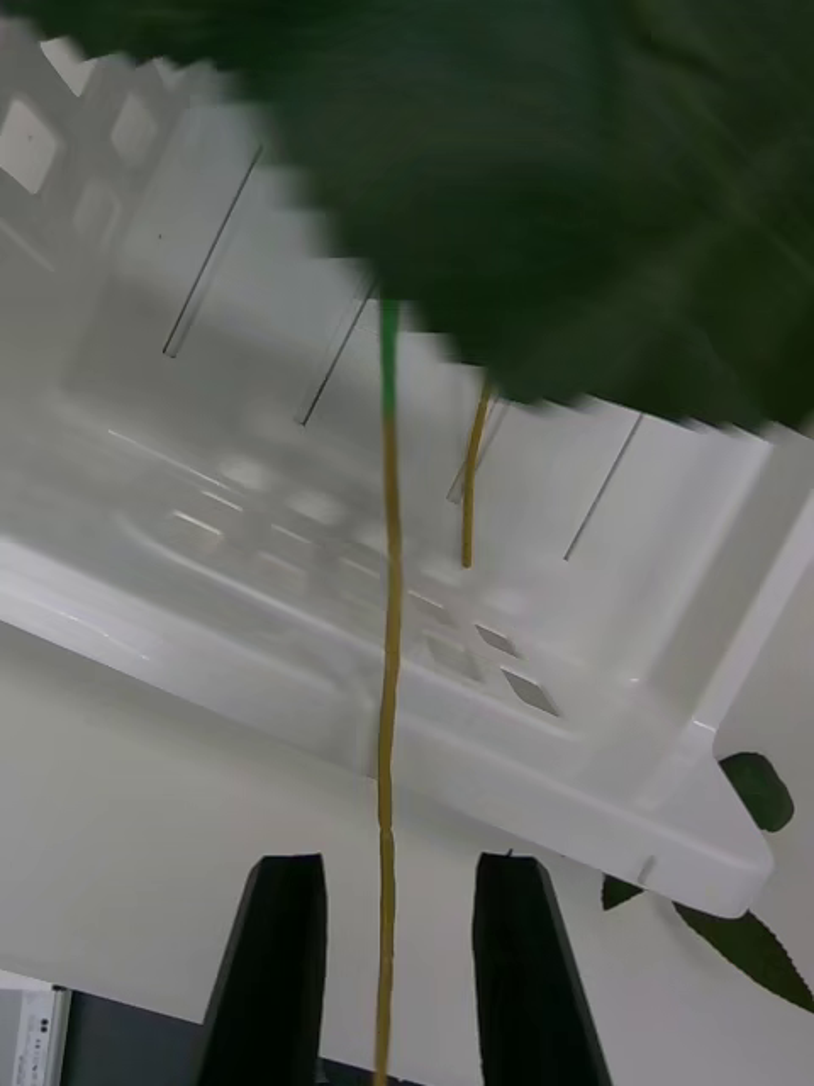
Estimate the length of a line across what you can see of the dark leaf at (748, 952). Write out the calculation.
Real span ≈ 1.8 cm
Opposite edges: (737, 966), (768, 930)
Span in pixels = √((768 - 737)² + (966 - 930)²) = 48 px
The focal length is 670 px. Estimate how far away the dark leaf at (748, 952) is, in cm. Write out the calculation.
Depth = focal length · real span / span in pixels = 670 · 1.8 / 48 = 25.1 cm
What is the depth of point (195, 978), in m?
0.27
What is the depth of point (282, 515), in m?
0.22
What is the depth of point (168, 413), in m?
0.22
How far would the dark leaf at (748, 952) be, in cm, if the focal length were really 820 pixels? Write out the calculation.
Depth = focal length · real span / span in pixels = 820 · 1.8 / 48 = 30.8 cm
